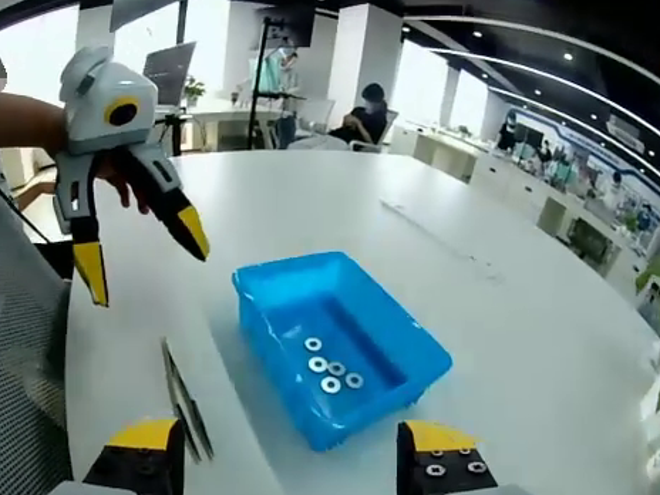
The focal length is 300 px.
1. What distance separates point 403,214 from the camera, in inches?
Depth: 23.8 inches.
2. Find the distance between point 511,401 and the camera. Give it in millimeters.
About 237 millimeters from the camera.
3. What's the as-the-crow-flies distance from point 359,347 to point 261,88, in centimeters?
Just about 204.9 centimeters.
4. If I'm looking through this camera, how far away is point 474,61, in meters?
4.421 meters from the camera.
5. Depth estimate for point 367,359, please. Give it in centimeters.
Roughly 25.9 centimeters.
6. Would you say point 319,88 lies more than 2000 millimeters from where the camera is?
Yes.
